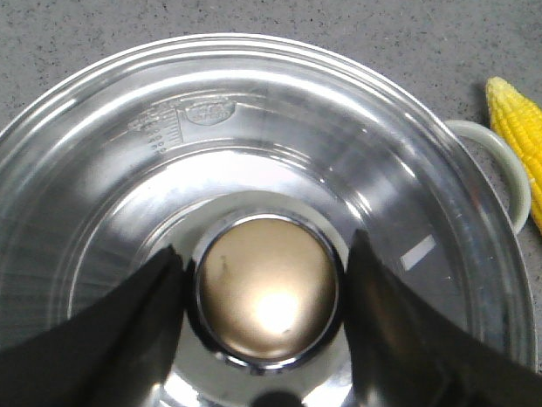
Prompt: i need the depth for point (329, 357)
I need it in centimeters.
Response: 12.4 centimeters

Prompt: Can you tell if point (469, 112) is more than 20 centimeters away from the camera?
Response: Yes

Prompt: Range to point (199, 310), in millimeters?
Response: 110 millimeters

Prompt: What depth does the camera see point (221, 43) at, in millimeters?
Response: 202 millimeters

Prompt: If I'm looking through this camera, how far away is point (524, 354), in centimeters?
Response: 18.3 centimeters

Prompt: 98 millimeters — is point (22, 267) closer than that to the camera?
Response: No

